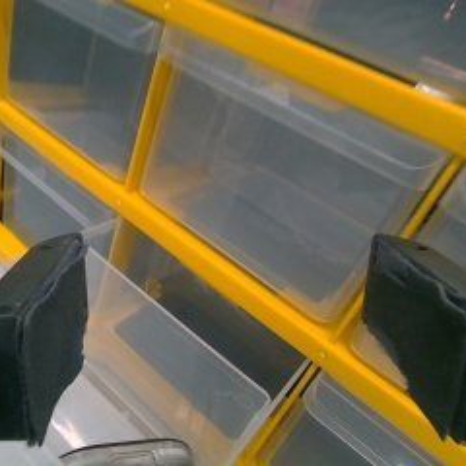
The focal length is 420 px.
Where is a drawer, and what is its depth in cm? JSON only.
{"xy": [286, 175], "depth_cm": 16.5}
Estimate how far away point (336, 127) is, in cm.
14.4
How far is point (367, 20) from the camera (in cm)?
13.8
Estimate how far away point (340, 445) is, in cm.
17.9
